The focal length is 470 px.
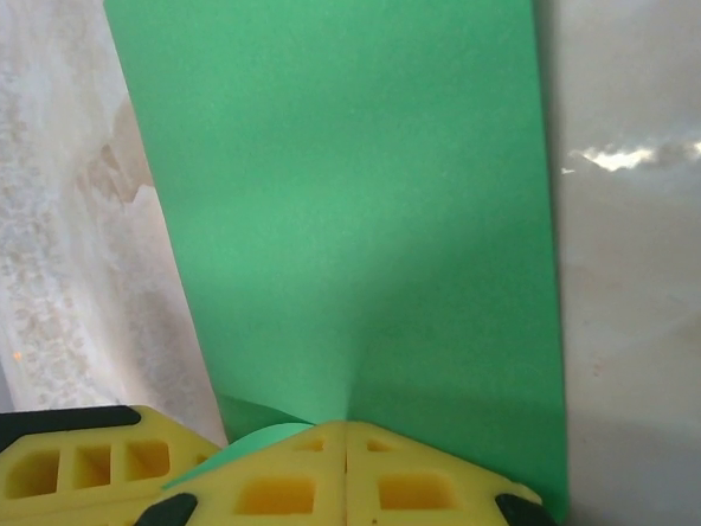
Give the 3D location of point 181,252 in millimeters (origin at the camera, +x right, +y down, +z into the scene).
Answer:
(-45, -3, 124)

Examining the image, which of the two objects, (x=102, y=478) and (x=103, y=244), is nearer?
(x=102, y=478)

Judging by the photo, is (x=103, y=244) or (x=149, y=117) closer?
(x=149, y=117)

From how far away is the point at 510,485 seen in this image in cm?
6.6

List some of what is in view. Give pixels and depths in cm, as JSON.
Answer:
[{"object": "sheet", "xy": [359, 192], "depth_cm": 7.6}]

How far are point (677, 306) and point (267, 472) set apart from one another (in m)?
0.06

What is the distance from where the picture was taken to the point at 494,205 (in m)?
0.06

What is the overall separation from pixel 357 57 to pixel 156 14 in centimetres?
6.3

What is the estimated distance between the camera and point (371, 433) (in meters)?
0.08

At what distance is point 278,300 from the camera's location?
99mm

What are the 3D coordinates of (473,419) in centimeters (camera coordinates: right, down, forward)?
(1.9, 2.4, 7.0)

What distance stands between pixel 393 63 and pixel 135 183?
10.2cm

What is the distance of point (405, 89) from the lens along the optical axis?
0.07 metres

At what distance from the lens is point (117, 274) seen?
168mm

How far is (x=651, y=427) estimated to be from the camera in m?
0.05

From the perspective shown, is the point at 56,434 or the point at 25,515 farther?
the point at 56,434

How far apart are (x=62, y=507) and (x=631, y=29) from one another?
0.11 m

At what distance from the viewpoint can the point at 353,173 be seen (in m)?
0.08
